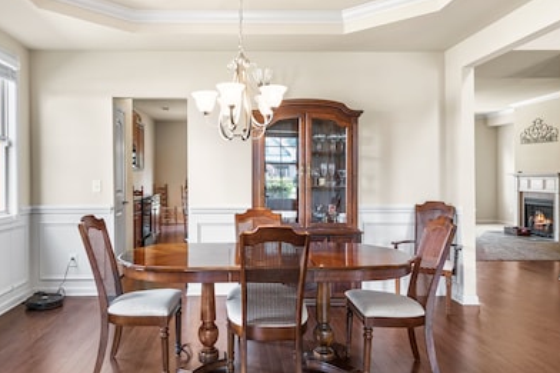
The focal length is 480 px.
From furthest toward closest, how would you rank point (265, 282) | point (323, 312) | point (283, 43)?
point (283, 43)
point (323, 312)
point (265, 282)

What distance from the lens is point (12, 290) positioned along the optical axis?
4.24 meters

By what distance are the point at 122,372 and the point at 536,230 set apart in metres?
9.51

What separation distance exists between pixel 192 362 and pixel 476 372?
179 cm

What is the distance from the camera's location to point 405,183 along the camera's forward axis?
5.08m

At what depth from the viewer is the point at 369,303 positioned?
286cm

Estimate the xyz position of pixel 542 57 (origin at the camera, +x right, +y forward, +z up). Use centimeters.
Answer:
(318, 616, 156)

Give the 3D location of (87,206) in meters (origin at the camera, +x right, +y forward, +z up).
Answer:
(-1.99, 4.74, -0.21)

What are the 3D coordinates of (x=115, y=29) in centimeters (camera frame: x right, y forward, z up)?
(-145, 408, 137)

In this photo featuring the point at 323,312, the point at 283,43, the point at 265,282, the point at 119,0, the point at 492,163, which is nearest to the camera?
the point at 265,282

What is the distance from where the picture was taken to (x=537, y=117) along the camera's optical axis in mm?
10334

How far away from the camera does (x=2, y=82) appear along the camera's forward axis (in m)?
4.27

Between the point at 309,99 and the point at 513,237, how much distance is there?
6830mm

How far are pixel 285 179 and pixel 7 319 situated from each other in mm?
2775

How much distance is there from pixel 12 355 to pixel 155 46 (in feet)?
9.86

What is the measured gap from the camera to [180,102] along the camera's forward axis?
8462mm

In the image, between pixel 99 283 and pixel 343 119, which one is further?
pixel 343 119

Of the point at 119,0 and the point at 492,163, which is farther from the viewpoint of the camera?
the point at 492,163

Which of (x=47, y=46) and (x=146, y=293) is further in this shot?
(x=47, y=46)

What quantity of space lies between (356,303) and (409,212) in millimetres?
2380

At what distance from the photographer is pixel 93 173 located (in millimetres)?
4750

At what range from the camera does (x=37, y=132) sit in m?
4.68

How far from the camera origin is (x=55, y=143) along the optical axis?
15.4 feet
